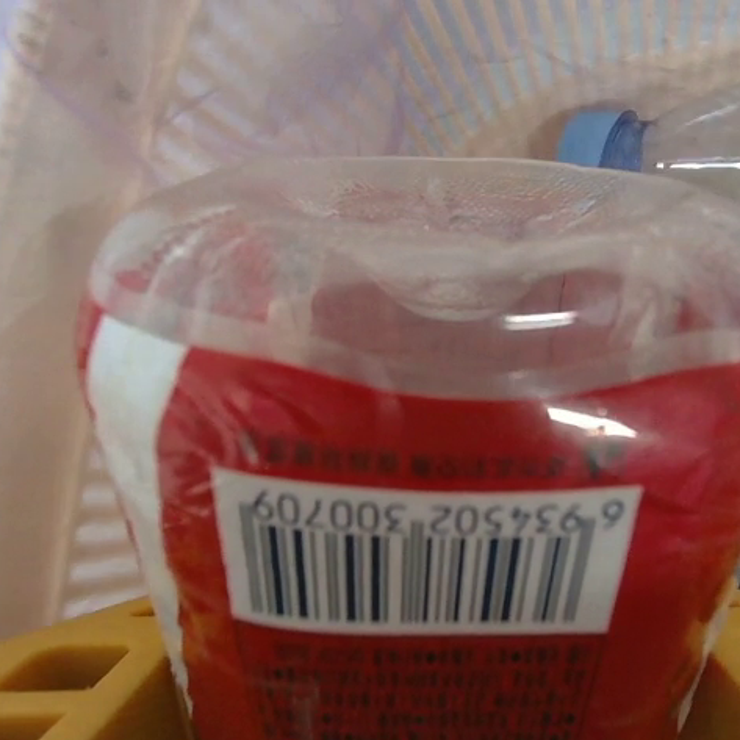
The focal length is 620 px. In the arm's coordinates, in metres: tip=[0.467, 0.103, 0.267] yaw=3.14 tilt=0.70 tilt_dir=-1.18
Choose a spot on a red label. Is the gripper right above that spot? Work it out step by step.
Red label: pixel (457, 517)
Where the gripper would land: (432, 605)
Offset right in the image ≈ 0.017 m
Offset up in the image ≈ 0.014 m
Image right, in the arm's axes = (cos(yaw), sin(yaw)) = (cos(3.14), sin(3.14)) = (-1.000, 0.002)
Image up, in the arm's axes = (-sin(yaw), cos(yaw)) = (-0.002, -1.000)
Move = offset right × image right + offset up × image up = 0.017 × (-1.000, 0.002) + 0.014 × (-0.002, -1.000) = (-0.017, -0.014) m
Goal = tip + move = (0.467, 0.103) + (-0.017, -0.014) = (0.450, 0.089) m
Distance to move = √((-0.017)² + (-0.014)²) = 0.022 m
Lined up (within 0.02 m)? 0.022 ≥ 0.02, so no
